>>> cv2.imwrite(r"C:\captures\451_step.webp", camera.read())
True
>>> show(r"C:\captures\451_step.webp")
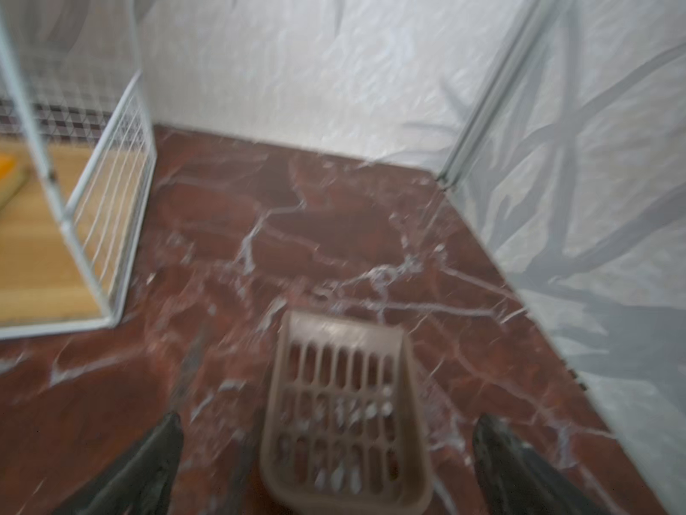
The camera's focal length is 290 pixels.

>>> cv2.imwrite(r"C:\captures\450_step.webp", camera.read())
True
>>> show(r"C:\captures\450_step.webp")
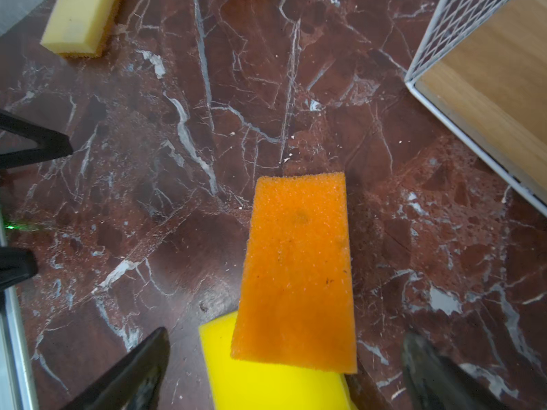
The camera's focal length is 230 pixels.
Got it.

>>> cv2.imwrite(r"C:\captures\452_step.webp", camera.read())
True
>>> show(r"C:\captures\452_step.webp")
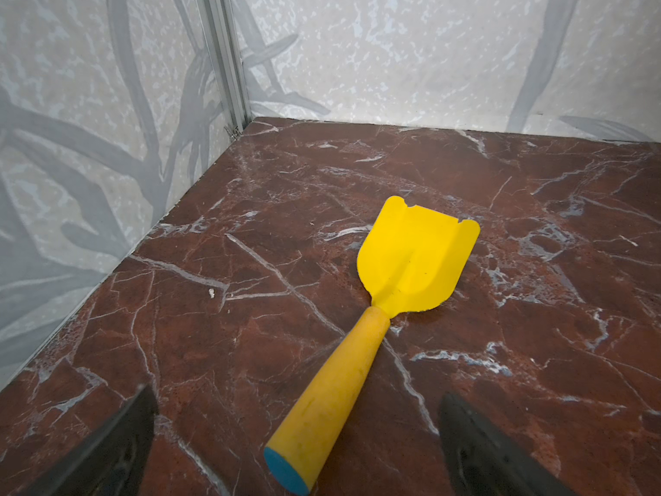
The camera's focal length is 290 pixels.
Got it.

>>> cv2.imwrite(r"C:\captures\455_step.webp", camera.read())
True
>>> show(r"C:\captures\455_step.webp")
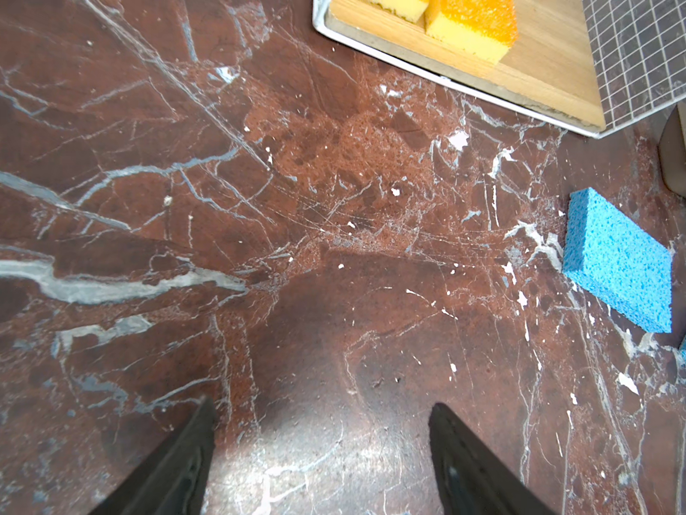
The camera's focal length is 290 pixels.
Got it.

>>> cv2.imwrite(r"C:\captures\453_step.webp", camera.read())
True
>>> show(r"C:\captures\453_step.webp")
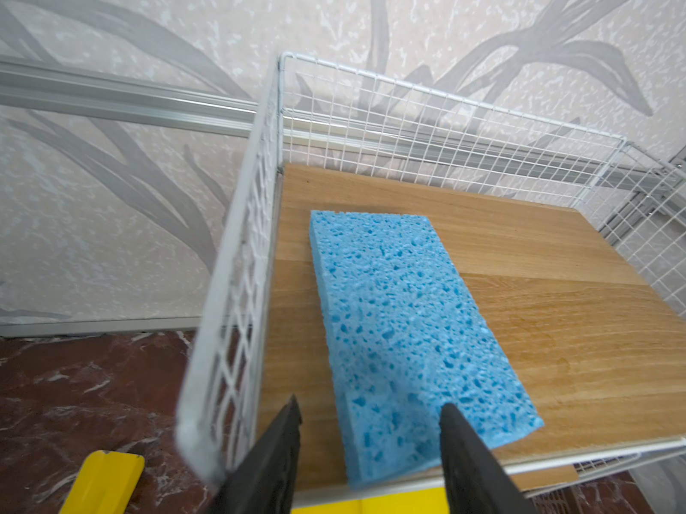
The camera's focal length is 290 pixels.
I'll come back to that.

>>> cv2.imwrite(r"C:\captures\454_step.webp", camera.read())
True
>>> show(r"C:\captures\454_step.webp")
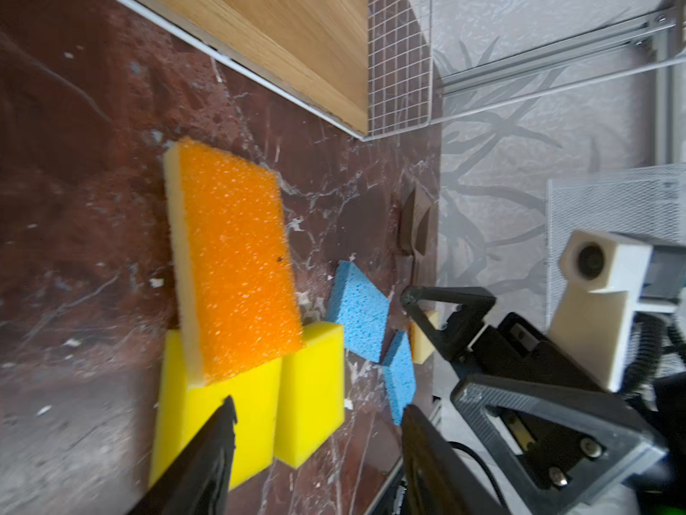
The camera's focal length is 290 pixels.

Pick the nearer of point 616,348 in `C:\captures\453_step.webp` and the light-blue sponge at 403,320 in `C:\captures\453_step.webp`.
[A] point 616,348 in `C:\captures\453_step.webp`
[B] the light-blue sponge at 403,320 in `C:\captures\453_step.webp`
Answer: [B]
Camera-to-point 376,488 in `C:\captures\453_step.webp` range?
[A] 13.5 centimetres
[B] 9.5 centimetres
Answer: [B]
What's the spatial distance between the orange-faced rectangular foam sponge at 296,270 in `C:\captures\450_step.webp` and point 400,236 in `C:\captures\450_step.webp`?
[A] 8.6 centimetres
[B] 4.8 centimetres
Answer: [A]
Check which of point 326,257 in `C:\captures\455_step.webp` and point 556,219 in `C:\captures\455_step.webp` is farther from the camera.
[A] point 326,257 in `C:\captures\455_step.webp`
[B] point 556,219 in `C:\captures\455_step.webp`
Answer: [B]
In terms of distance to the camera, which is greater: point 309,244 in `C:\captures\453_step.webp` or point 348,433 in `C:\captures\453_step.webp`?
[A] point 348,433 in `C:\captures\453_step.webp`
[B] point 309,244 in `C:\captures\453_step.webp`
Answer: [B]
